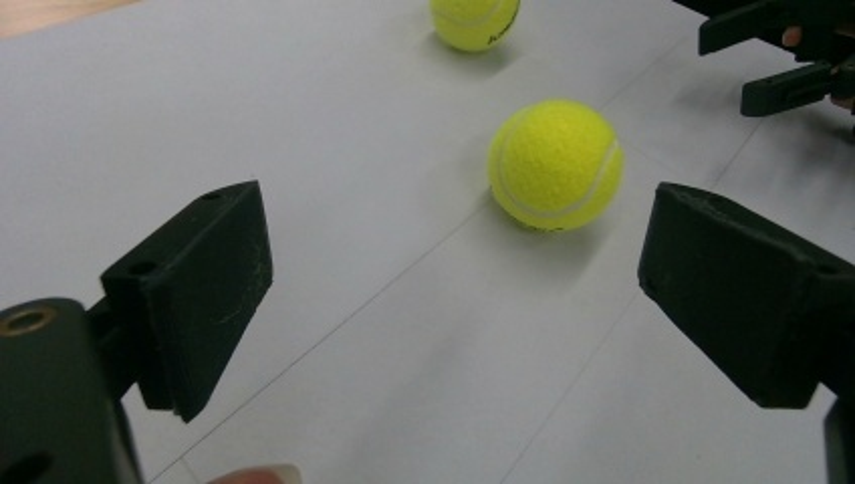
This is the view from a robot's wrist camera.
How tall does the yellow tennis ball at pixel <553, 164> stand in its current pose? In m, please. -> 0.063
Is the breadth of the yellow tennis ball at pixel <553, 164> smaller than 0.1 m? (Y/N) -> Y
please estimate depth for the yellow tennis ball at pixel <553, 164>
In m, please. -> 0.195
